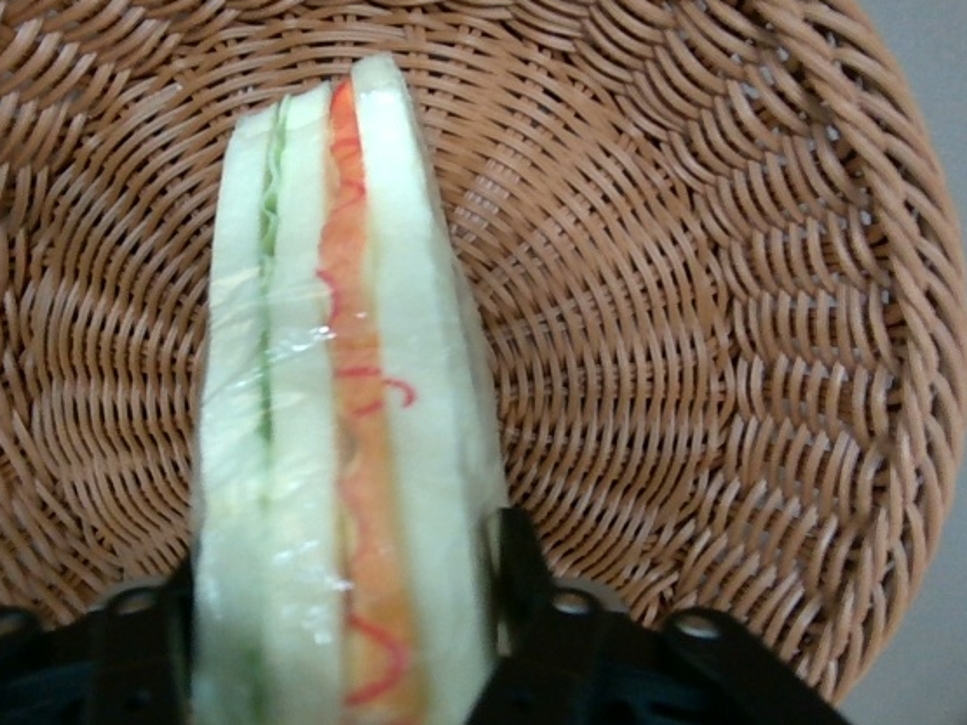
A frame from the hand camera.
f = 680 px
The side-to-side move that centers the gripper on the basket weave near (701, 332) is 9 centimetres to the right.
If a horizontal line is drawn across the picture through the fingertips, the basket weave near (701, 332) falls above it.
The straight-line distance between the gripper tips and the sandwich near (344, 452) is 5 centimetres.
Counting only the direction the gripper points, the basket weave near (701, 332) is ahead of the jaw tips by 4 centimetres.
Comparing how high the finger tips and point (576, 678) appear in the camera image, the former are higher.
